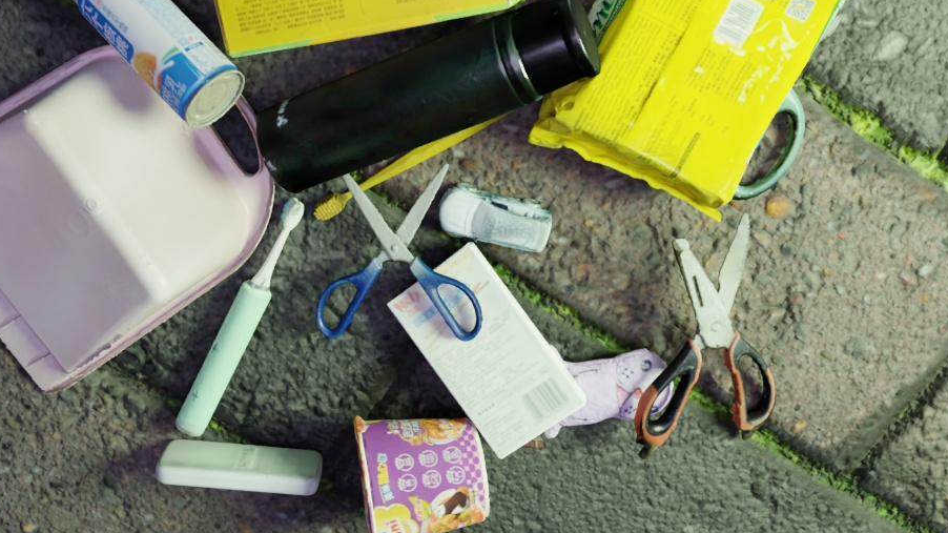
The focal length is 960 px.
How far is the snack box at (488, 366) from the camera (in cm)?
77.1
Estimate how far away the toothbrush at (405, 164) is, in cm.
75.0
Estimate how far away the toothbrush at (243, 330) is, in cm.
78.8
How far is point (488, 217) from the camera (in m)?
0.740
